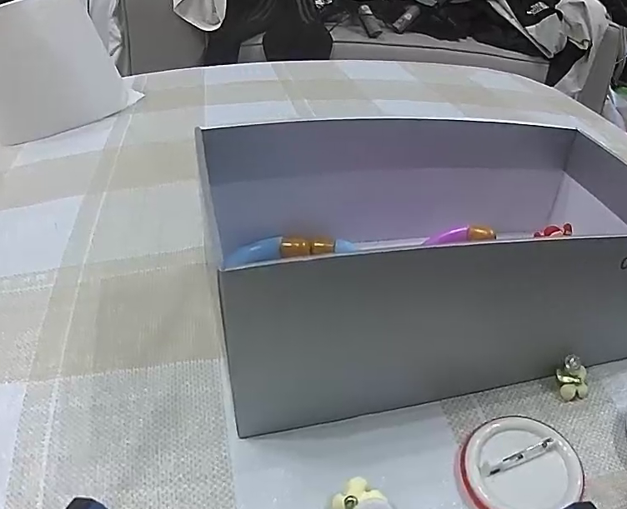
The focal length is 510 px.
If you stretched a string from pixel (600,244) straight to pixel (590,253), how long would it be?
0.4 centimetres
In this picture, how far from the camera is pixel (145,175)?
30.2 centimetres
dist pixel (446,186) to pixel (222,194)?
10.1 centimetres
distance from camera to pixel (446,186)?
23.1 centimetres
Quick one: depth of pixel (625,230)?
20.3 centimetres
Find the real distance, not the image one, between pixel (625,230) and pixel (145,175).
26.3 centimetres
